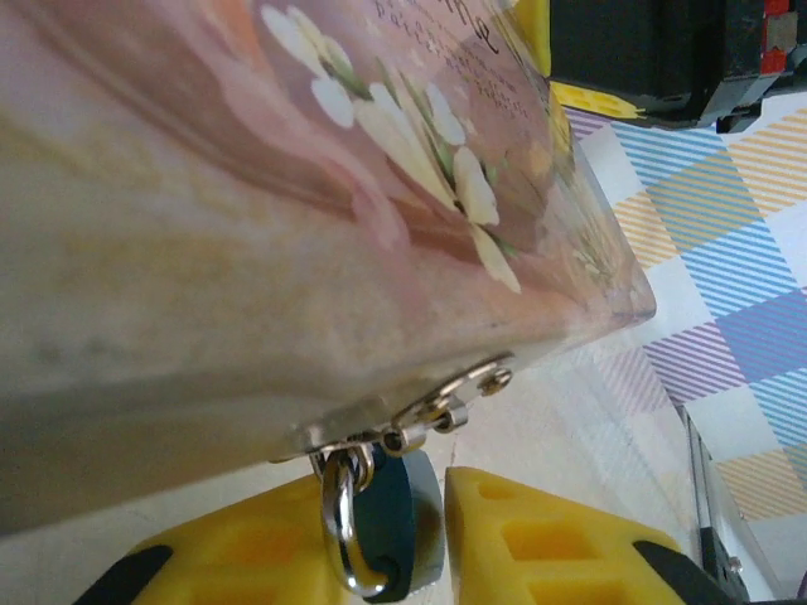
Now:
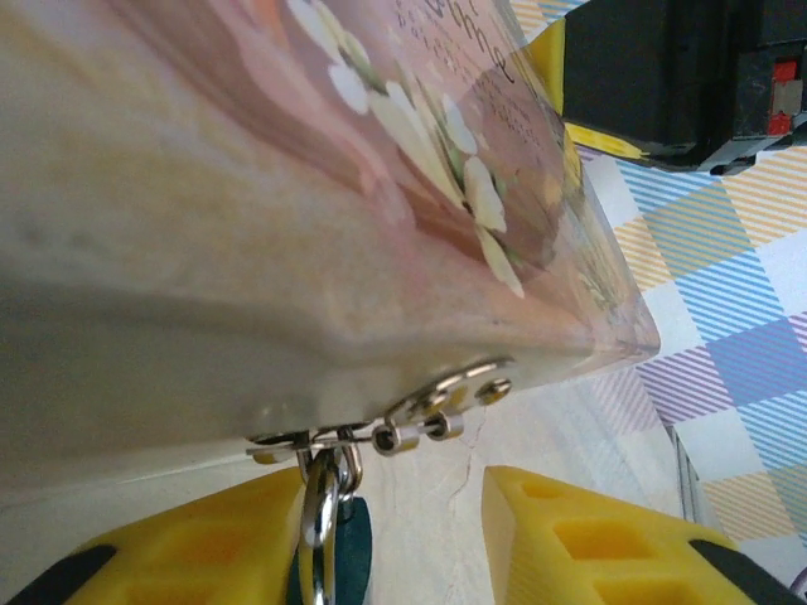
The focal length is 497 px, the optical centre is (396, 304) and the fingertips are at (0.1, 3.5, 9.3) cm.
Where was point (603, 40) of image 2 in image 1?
out of view
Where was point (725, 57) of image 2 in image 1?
out of view
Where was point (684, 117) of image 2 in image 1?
[676, 64]
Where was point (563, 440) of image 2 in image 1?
[563, 424]
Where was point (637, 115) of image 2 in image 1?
[628, 65]
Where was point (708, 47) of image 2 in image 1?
out of view
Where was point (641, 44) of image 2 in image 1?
out of view
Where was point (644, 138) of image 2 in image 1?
[637, 90]
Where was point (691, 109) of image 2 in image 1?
[684, 54]
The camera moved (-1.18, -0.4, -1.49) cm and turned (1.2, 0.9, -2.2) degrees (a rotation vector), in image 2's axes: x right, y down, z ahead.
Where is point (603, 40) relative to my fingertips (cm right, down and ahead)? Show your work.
Match in image 1: out of view, so can't triangulate
Depth by eye ≈ 17.1 cm
Right of the camera = (x - centre x) × depth / focal length = (603 - 396) × 17.1 / 497 = 7.1 cm
Down from the camera = (y - centre y) × depth / focal length = (40 - 304) × 17.1 / 497 = -9.1 cm
From the fingertips = (right, down, depth) - fingertips = (7.1, -9.1, 17.1) - (0.1, 3.5, 9.3) = (7.0, -12.6, 7.8) cm
Would the fingertips close on that exact spot? no
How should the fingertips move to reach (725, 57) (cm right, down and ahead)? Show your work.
Match in image 1: out of view, so can't triangulate
Depth by eye ≈ 15.6 cm
Right of the camera ≈ 10.5 cm
Down from the camera ≈ -7.9 cm
From the fingertips = (right, down, depth) - fingertips = (10.5, -7.9, 15.6) - (0.1, 3.5, 9.3) = (10.4, -11.4, 6.3) cm
Would the fingertips close on that exact spot? no
